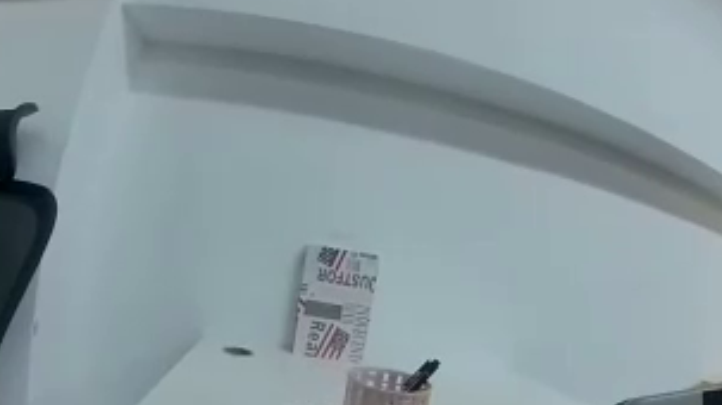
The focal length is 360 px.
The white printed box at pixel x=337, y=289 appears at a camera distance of 82 centimetres.
